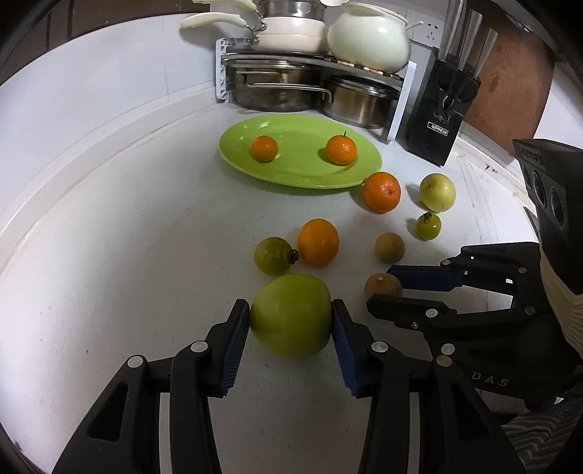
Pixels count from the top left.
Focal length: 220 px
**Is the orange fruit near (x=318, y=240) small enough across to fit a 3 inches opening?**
yep

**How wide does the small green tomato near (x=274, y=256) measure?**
1.1 inches

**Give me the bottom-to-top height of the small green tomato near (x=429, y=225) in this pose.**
1.1 inches

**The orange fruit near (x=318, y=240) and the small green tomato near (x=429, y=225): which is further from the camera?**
the small green tomato

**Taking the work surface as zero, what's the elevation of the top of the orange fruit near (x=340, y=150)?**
1.6 inches

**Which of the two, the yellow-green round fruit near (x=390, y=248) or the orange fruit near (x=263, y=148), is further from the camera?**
the orange fruit

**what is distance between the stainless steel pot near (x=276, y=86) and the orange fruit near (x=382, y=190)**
11.0 inches

